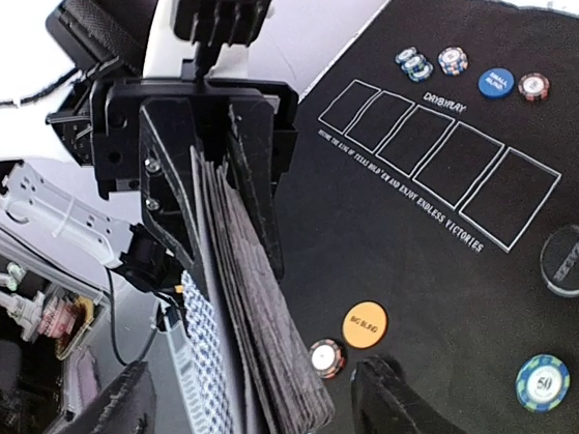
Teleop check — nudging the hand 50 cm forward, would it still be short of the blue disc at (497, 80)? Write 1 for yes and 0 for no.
0
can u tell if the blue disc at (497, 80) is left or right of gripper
right
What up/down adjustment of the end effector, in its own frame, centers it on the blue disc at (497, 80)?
up 7.0 cm
